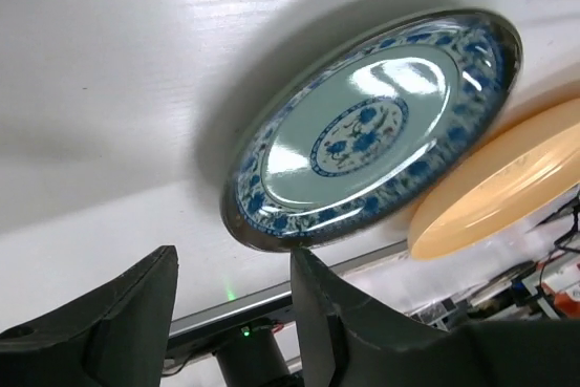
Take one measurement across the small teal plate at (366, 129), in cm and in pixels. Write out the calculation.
True span: about 14.2 cm
Edge pixels: (229, 228), (511, 26)
Apparent span = sqrt((511 - 229)^2 + (228 - 26)^2) = 347 px
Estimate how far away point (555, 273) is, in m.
1.438
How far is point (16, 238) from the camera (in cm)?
17.2
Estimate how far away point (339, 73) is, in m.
0.161
